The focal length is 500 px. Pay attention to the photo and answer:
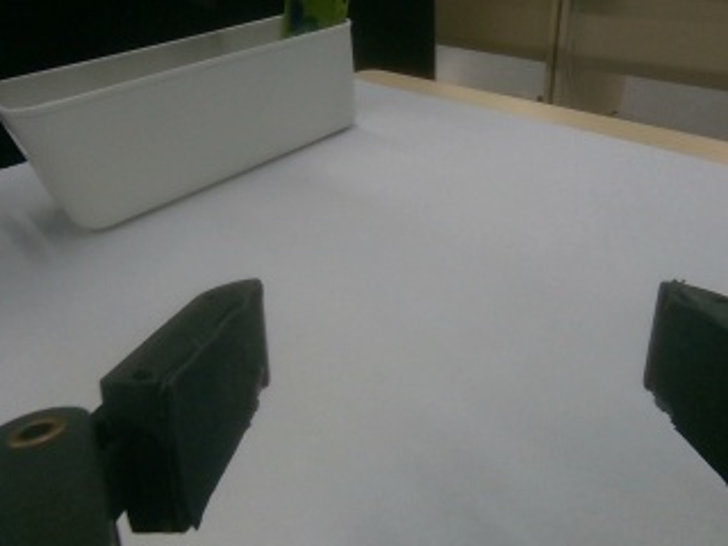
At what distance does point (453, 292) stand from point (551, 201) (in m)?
0.123

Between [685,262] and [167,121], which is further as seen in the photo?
[167,121]

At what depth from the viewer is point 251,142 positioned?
42.2cm

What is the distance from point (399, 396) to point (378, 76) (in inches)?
20.72

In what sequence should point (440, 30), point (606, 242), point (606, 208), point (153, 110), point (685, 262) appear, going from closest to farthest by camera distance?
point (685, 262) → point (606, 242) → point (606, 208) → point (153, 110) → point (440, 30)

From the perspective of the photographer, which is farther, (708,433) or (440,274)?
(440,274)

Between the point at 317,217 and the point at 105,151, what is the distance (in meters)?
0.150

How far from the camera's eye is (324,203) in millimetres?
380

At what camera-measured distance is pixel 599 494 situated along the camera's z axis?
179 millimetres

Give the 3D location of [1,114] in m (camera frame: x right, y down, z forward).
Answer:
(-0.230, -0.101, 0.337)

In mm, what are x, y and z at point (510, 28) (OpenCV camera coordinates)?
(523, -870, 1707)

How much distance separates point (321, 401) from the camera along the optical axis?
0.232 metres

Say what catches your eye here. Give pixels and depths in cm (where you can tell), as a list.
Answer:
- bin [178, 112]: 37.6 cm
- green case [310, 12]

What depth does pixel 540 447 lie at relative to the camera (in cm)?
19.8

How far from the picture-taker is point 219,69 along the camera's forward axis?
1.248 feet

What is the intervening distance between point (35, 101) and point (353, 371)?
1.097 ft

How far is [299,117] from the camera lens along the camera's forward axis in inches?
17.38

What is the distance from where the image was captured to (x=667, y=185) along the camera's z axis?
34.0 cm
